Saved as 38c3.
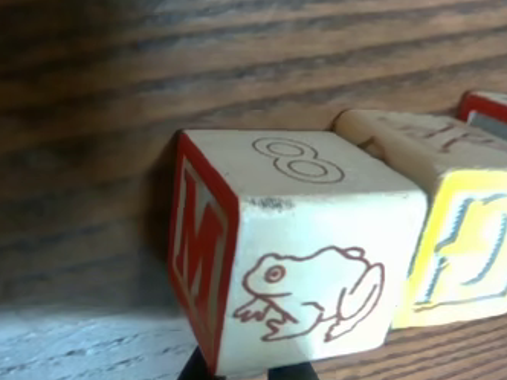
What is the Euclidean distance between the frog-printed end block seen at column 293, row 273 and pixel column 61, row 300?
4.8 centimeters
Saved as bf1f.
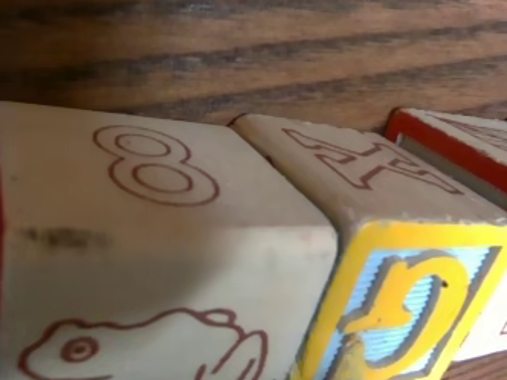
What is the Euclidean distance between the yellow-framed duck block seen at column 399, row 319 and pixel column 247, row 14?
4.3 centimeters
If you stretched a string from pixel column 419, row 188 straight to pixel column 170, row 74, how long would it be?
3.5 centimeters
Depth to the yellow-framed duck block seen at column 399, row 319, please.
6.0 centimeters
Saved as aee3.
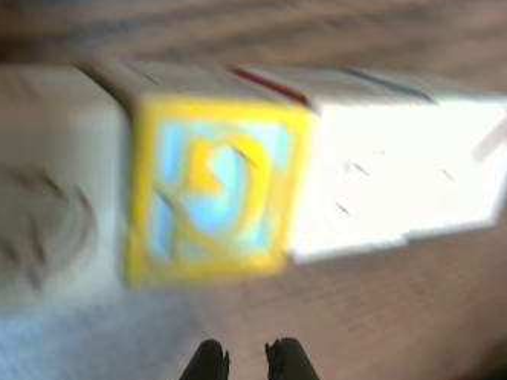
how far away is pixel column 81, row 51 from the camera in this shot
8.6 centimeters
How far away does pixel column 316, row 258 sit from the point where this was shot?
14.0 centimeters
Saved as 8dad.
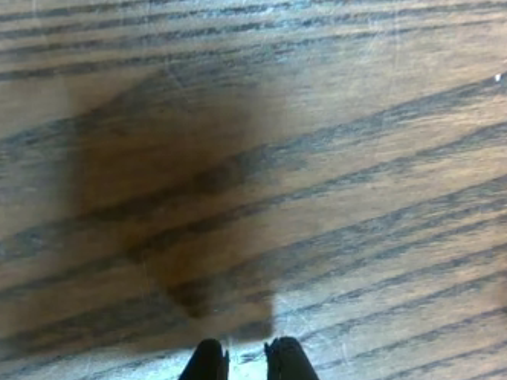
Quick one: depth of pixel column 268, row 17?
9.0 centimeters
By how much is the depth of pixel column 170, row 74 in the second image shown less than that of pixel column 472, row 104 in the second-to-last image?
3.8 centimeters
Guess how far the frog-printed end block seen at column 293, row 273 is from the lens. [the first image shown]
6.9 centimeters
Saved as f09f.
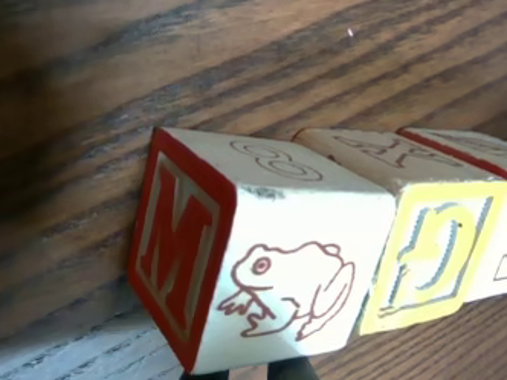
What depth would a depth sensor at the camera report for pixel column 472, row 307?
17.1 centimeters
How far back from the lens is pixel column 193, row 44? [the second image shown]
6.3 centimeters
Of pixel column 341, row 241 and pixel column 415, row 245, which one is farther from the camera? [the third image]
pixel column 415, row 245
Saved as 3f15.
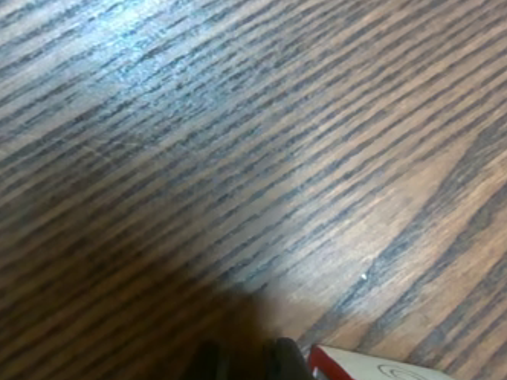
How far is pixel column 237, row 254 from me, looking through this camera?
9.7 centimeters
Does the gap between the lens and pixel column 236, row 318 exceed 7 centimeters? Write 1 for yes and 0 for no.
1
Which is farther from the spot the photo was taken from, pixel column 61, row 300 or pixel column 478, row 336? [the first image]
pixel column 478, row 336
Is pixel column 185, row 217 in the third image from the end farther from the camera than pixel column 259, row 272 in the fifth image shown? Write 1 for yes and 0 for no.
1
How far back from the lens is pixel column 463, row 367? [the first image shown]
15.6 centimeters
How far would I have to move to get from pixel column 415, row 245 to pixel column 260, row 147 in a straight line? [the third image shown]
10.3 centimeters
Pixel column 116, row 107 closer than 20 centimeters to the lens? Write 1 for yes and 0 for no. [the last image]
1
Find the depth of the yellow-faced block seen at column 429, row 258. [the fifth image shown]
8.9 centimeters
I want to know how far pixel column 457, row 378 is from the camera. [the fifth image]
18.8 centimeters
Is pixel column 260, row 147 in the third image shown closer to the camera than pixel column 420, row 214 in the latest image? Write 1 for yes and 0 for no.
1
